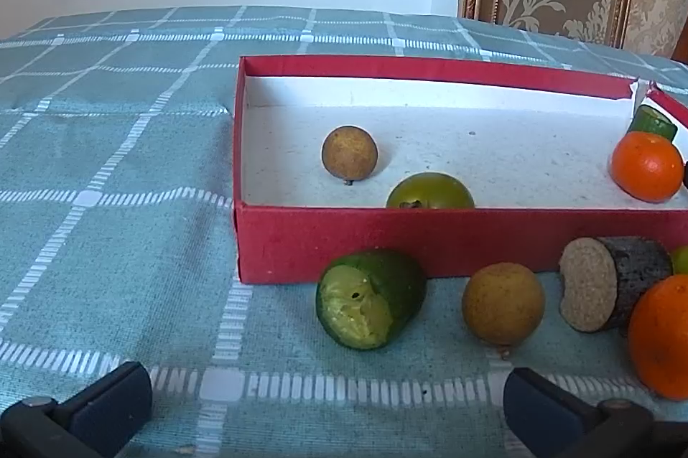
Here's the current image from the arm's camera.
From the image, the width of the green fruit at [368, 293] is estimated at 3.7 cm.
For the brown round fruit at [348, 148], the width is 2.7 cm.
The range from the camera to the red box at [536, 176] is 28.3 cm.
